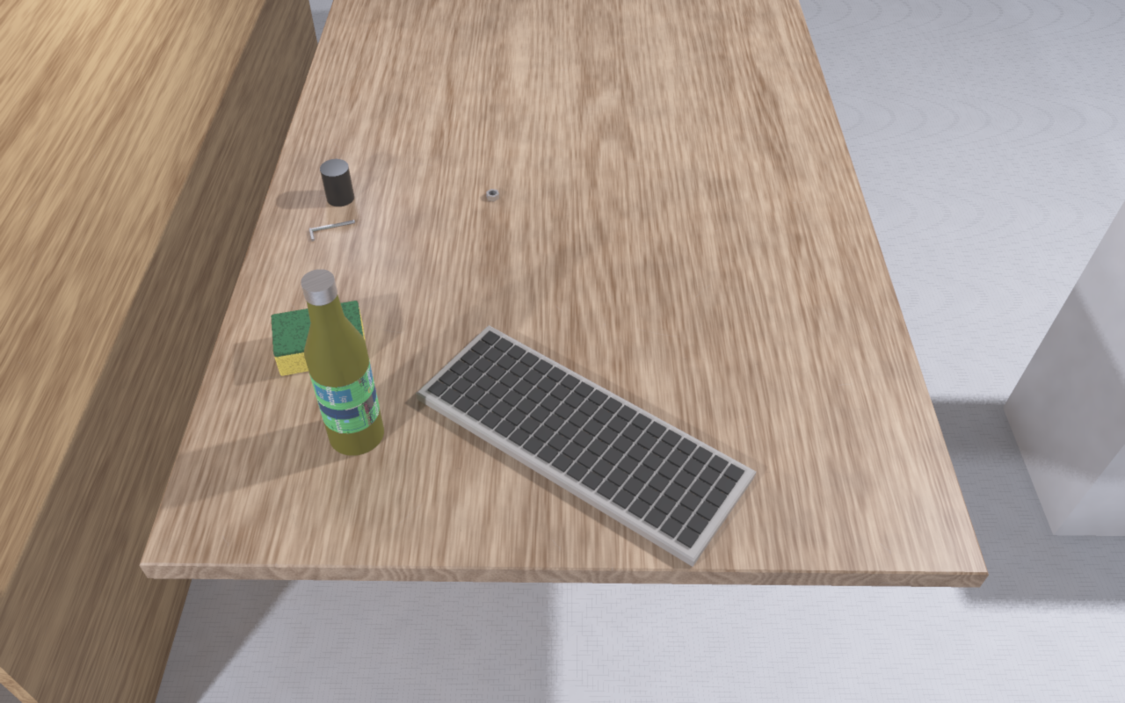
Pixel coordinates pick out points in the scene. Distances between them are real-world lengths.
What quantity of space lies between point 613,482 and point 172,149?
1006 millimetres

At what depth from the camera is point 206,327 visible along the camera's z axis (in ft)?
5.52

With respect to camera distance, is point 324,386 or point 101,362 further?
point 101,362

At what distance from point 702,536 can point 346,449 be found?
382mm

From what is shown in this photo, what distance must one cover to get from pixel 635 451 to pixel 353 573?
12.30 inches

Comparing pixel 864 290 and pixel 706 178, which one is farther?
pixel 706 178

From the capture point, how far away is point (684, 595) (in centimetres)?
161.9

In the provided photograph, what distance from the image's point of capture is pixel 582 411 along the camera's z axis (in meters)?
1.02

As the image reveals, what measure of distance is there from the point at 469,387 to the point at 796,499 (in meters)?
0.37

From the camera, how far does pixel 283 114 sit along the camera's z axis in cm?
213.2

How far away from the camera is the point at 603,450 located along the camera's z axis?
3.230 feet

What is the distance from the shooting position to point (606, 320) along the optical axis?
3.723 ft

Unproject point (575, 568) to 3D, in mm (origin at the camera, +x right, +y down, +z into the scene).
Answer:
(12, 212, 911)

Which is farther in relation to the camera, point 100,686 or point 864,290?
point 100,686

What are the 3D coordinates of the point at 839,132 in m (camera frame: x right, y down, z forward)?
(0.418, -0.330, 1.402)

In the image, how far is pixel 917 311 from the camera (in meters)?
2.09

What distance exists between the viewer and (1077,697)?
4.946 feet
